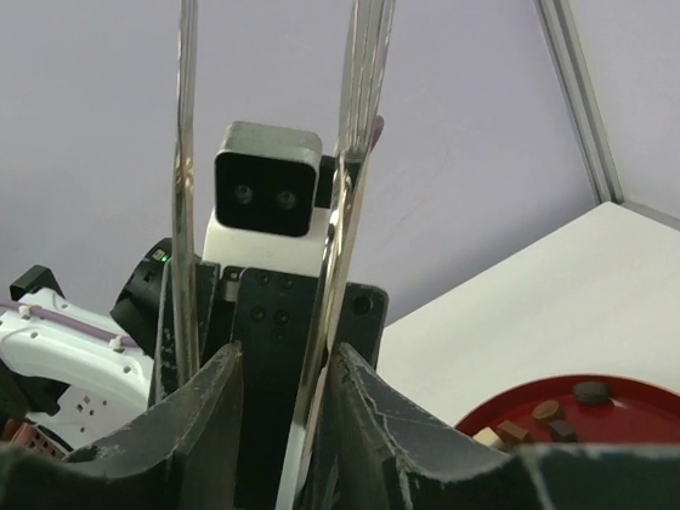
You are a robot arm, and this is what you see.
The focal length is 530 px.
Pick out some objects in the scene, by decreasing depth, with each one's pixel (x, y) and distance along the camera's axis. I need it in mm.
brown chocolate piece: [509, 432]; 590 mm
brown chocolate piece: [544, 413]; 588 mm
brown chocolate piece: [593, 392]; 569 mm
brown chocolate piece: [560, 431]; 556 mm

